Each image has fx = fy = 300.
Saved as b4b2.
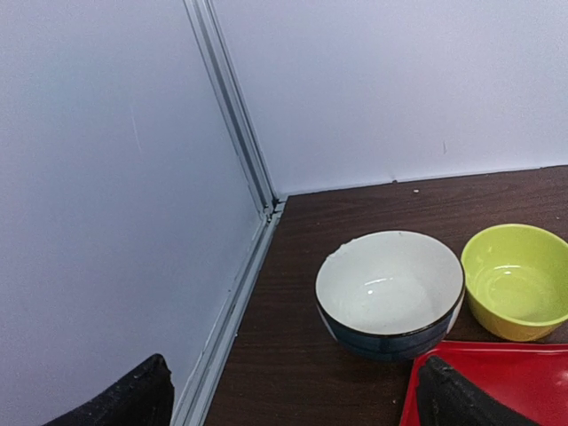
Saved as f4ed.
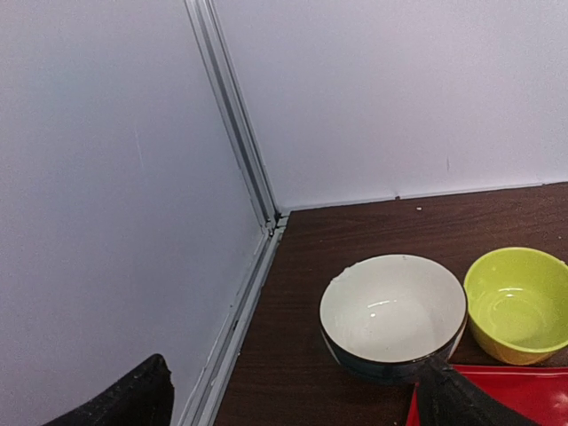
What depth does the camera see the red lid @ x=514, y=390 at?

Approximately 165 mm.

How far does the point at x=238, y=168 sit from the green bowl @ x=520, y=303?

Looks like 422 mm.

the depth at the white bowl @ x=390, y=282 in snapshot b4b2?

It's 249 mm away.

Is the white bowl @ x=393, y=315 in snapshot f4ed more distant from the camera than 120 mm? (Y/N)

Y

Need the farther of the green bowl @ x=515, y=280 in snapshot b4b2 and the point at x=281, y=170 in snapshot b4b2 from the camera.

The point at x=281, y=170 in snapshot b4b2.

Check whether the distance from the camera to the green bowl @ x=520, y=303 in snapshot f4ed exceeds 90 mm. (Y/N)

Y

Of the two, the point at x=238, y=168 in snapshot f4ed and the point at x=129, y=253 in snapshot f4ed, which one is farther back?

I think the point at x=238, y=168 in snapshot f4ed.

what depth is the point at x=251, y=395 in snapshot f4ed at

About 236 mm from the camera.

